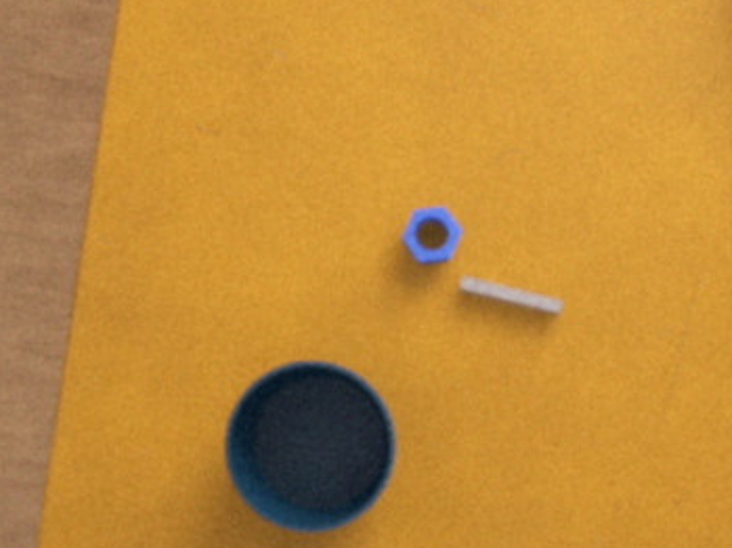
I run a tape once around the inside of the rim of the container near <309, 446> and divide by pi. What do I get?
4.5 centimeters

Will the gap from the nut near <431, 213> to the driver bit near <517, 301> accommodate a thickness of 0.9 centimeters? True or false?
false

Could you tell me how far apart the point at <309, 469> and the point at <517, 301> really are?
8.3 centimeters

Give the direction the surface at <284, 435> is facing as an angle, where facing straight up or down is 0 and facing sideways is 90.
0 degrees

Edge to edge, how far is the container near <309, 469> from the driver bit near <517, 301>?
4.2 centimeters

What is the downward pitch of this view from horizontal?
83 degrees

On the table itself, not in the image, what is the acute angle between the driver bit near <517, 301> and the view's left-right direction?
14 degrees

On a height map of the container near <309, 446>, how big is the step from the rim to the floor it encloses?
3.8 centimeters

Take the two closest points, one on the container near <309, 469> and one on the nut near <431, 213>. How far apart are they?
4.1 centimeters

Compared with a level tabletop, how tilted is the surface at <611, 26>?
0 degrees

